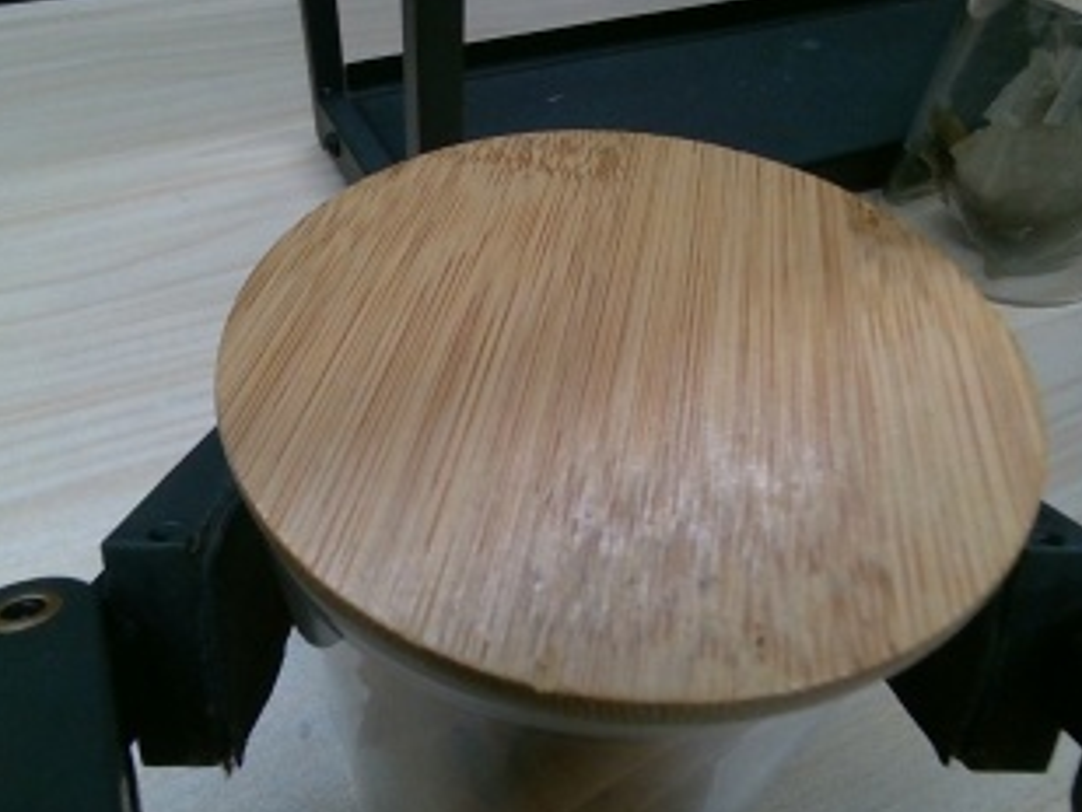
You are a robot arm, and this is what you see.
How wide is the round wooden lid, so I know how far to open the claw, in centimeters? About 5.7 cm
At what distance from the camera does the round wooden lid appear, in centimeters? About 5.2 cm
